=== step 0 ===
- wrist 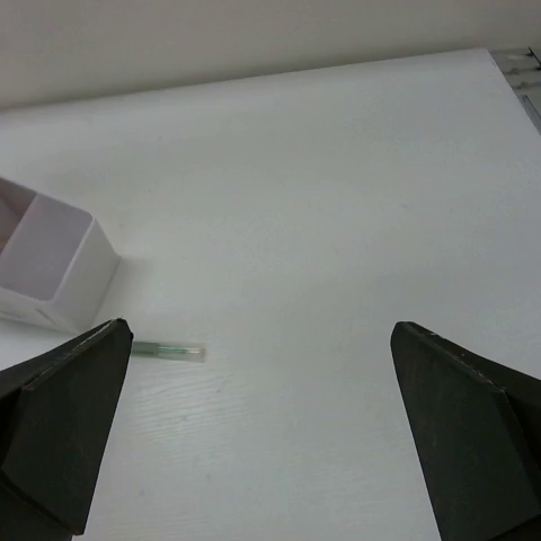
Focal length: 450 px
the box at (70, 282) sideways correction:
Left by 158 millimeters.
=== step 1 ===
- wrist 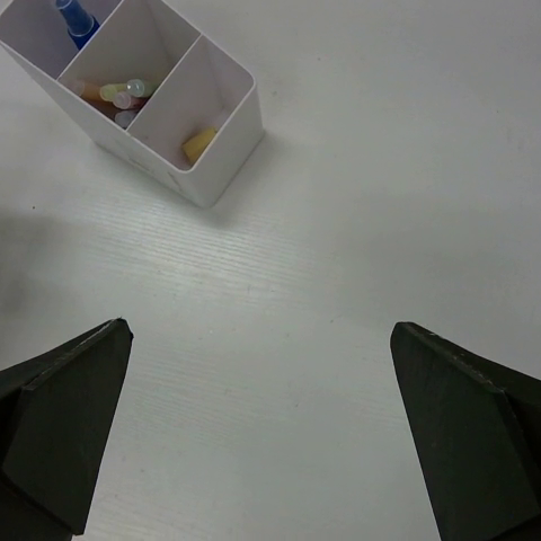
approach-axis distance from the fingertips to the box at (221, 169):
209 millimeters.
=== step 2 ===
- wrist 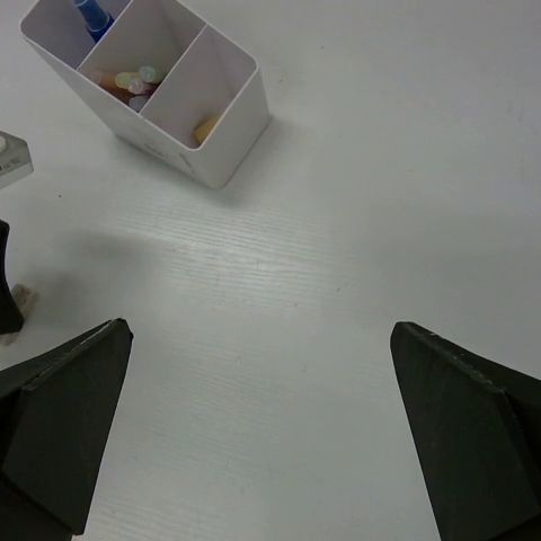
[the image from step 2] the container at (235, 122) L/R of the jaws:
Left.
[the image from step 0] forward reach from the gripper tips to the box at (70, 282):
152 millimeters.
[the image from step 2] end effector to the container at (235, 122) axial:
242 millimeters.
